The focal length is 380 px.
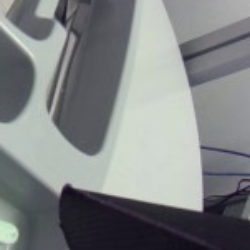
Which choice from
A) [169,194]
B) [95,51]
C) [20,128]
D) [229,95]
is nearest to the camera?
[20,128]

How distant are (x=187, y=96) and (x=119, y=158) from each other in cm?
23.9

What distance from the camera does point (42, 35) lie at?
0.665 feet

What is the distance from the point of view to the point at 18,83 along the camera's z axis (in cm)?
18.4

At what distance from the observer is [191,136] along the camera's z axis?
1.671ft

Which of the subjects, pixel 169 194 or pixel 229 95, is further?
pixel 229 95

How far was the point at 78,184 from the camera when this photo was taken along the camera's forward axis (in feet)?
0.658

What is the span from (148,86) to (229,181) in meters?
0.797

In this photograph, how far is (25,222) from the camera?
0.653 feet

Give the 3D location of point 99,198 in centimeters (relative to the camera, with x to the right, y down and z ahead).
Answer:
(-0.6, 1.8, 9.4)

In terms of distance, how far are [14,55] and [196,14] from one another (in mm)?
683

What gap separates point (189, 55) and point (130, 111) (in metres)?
0.267

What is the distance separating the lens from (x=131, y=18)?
29.5 cm

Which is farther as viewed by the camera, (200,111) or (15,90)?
(200,111)

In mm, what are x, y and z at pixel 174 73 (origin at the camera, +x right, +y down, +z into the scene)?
(70, -66, 509)

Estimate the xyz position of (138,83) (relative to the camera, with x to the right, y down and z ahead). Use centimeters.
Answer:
(1.5, -4.2, 39.7)

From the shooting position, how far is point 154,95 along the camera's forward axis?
16.83 inches

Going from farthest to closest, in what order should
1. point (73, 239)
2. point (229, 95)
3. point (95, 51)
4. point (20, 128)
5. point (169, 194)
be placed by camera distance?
point (229, 95) > point (169, 194) > point (95, 51) > point (20, 128) > point (73, 239)

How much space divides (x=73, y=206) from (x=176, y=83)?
0.418 meters

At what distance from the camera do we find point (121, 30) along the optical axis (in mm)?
290

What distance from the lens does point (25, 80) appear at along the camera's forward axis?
0.184 metres

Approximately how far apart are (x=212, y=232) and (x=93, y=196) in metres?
0.041
